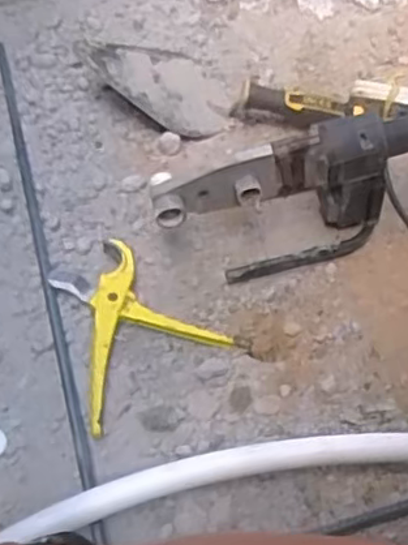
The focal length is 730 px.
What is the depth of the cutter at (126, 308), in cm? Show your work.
Edge pixels: (90, 436), (233, 338)
True size parallel to the image plane ~ 16.5 cm
Size in the image = sqrt((233 - 90)**2 + (436 - 338)**2) = 173 px
Distance from the camera = focal length * true size / size in the image = 730 * 16.5 / 173 = 69.6 cm
